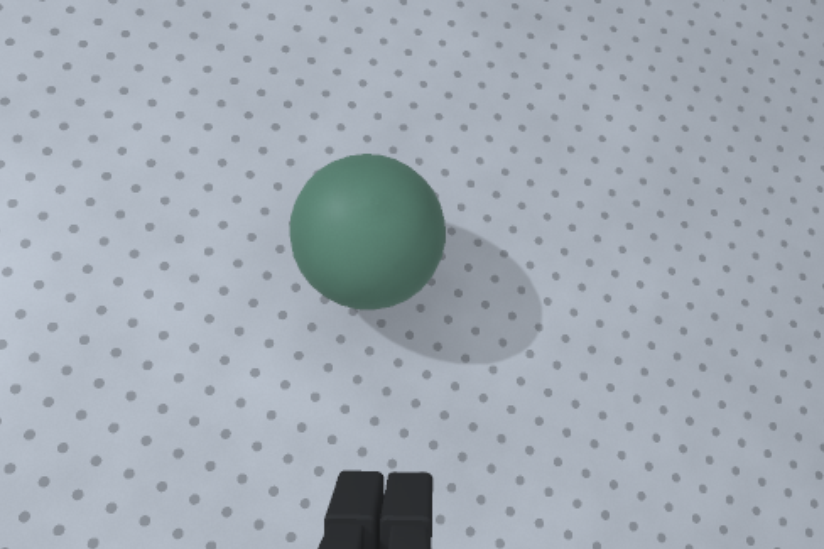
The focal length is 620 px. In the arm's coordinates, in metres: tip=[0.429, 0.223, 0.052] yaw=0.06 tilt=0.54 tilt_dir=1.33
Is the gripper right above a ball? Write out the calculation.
Ball: pixel (367, 232)
Going straight down, the gripper lands at: (352, 489)
Offset right in the picture ≈ -0.003 m
Offset up in the picture ≈ 0.091 m
Picture right, in the arm's axes = (cos(yaw), sin(yaw)) = (cos(0.06), sin(0.06)) = (0.998, 0.060)
Picture up, in the arm's axes = (-sin(yaw), cos(yaw)) = (-0.060, 0.998)
Move = offset right · picture right + offset up · picture up = -0.003 · (0.998, 0.060) + 0.091 · (-0.060, 0.998) = (-0.008, 0.091) m
New position = tip + move = (0.429, 0.223) + (-0.008, 0.091) = (0.421, 0.314) m
Distance to move = √((-0.008)² + 0.091²) = 0.091 m
Lined up (within 0.02 m)? 0.091 ≥ 0.02, so no
